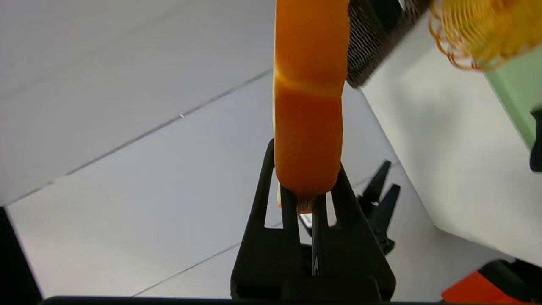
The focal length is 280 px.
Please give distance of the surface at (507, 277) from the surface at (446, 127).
10.8 inches.
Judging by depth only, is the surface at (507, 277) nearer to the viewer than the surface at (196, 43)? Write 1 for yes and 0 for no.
1
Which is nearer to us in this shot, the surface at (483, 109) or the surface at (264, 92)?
The surface at (483, 109).
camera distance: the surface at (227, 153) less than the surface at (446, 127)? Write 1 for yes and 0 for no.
0
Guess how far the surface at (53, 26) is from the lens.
31.5 inches.
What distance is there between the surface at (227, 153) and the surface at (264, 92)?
8.1 inches.
